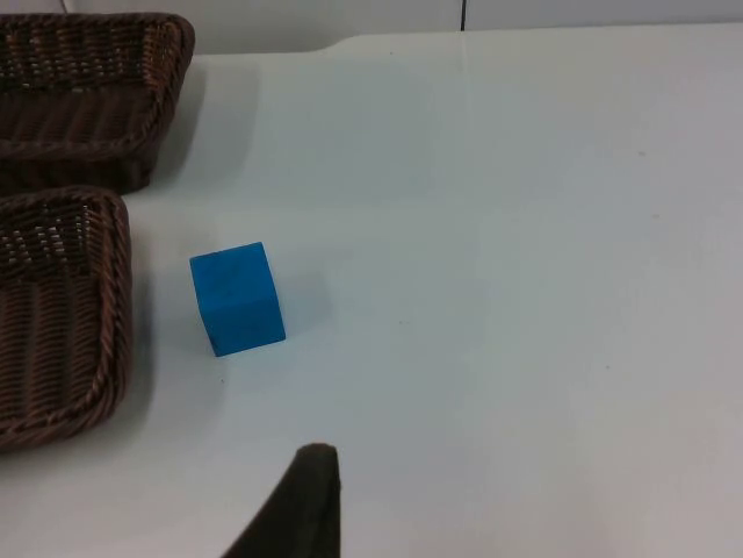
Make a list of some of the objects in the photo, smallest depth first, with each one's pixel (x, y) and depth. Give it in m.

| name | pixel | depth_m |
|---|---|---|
| blue cube | [238, 305] | 0.440 |
| brown wicker basket | [66, 315] | 0.483 |
| brown wicker basket | [85, 99] | 0.644 |

